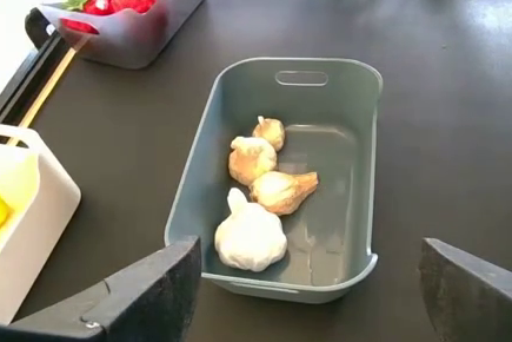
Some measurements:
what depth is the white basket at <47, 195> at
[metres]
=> 0.339
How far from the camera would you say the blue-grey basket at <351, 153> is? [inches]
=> 14.6
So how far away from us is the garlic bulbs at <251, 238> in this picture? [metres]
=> 0.300
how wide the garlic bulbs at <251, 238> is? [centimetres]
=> 5.7
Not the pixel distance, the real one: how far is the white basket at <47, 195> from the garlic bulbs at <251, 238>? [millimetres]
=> 192
